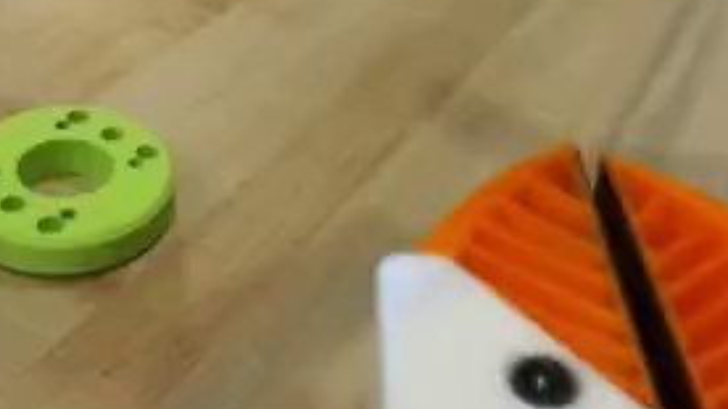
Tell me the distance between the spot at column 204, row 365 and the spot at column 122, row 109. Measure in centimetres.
16.0 centimeters

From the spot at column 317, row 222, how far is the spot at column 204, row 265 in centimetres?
5.5 centimeters

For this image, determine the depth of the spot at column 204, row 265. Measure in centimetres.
38.9 centimeters

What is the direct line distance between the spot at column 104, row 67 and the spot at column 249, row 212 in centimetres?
12.7 centimeters

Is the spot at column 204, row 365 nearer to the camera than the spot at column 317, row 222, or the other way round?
The spot at column 204, row 365

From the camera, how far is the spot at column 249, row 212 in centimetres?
41.7 centimeters

